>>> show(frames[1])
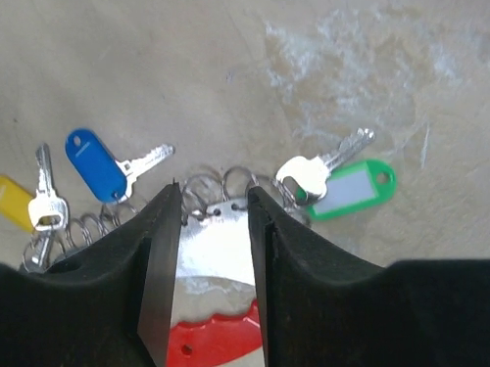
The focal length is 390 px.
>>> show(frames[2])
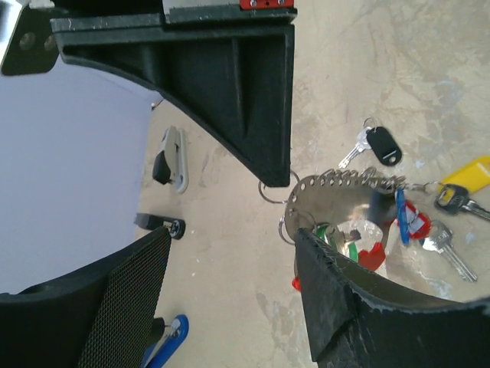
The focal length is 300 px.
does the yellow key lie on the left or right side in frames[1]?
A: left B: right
A

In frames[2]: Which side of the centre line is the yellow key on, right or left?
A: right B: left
A

